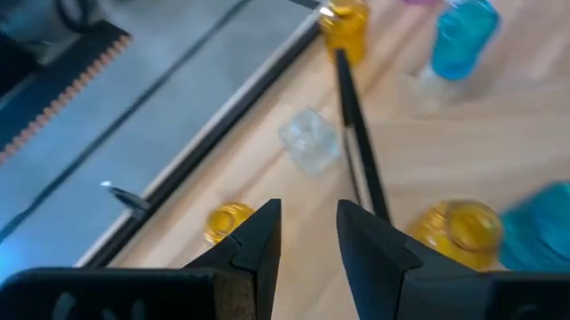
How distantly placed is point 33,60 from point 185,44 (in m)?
1.229

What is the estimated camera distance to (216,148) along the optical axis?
454 millimetres

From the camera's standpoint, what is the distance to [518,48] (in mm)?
413

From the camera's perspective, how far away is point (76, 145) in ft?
5.675

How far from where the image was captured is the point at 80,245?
1.430 metres

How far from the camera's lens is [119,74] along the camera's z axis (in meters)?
1.927

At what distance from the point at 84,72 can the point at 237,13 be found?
114.8cm

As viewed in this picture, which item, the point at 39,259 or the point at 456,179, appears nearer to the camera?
the point at 456,179

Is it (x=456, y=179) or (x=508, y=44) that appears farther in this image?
(x=508, y=44)

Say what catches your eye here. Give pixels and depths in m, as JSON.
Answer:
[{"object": "small amber vase", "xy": [224, 220], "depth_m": 0.303}]

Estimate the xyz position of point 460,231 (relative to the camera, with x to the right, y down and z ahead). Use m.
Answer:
(0.118, 0.047, 0.194)

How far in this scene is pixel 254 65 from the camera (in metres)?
1.685

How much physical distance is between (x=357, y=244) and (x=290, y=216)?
30.4cm

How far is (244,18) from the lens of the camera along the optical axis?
190.0 cm

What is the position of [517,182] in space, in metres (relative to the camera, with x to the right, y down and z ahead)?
(0.241, 0.021, 0.299)

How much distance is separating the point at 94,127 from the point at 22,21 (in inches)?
47.03

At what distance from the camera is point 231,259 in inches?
2.44

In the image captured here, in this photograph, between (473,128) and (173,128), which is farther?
(173,128)
